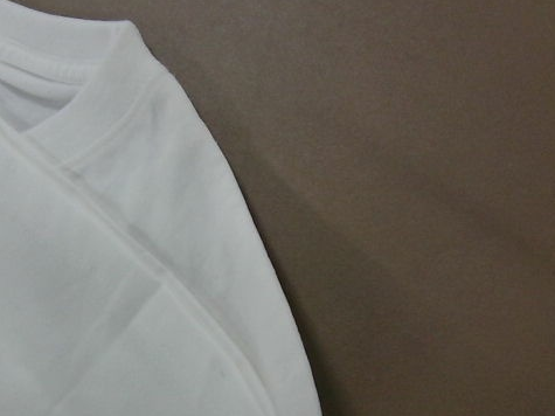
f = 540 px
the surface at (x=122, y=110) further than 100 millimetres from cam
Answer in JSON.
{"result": true}
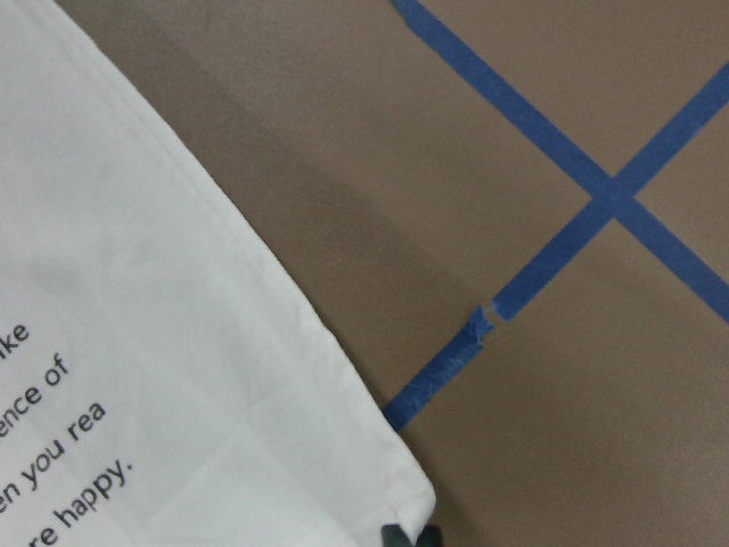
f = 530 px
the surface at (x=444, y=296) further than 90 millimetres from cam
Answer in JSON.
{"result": true}
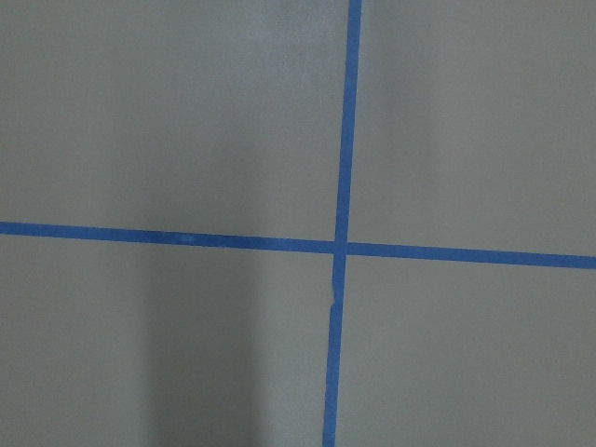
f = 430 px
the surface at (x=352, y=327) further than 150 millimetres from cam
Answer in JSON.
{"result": true}
